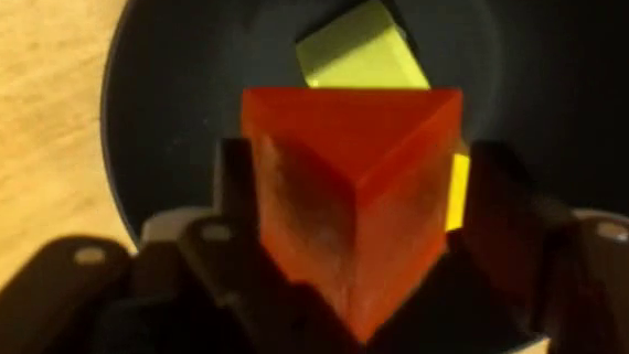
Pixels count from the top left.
**The surface at (134, 74) vs the red block at (354, 127), which is nearer the lens?**
the red block at (354, 127)

**the depth at the surface at (425, 217) in inches?**
6.6 inches

**Could you estimate how far the surface at (80, 213) is from the camera in inches?**
12.5 inches

**How far away does the surface at (205, 19) sit from the point where this was shot in inches?**
10.5 inches

**Tell me how far into the scene the surface at (572, 203) sits, measured from the camera. (Unit: inches)**
11.2 inches

**Is the surface at (383, 138) less than 10 inches away from where the picture was taken? (Y/N)**
Y

